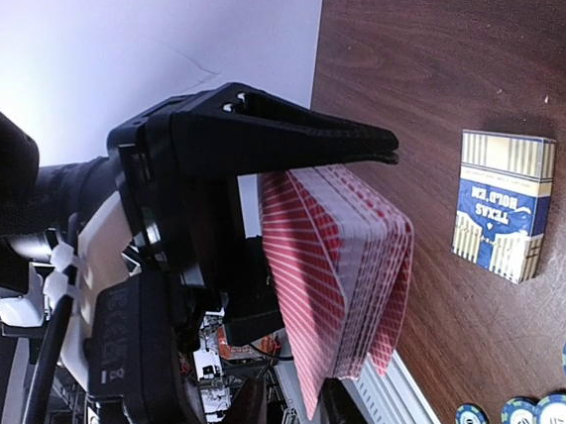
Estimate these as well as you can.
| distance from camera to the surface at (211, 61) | 18.9 in |
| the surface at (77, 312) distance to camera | 2.8 in |
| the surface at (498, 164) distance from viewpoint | 7.1 in |
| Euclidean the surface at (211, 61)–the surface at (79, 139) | 10.1 in |
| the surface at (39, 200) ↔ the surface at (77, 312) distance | 3.6 in |
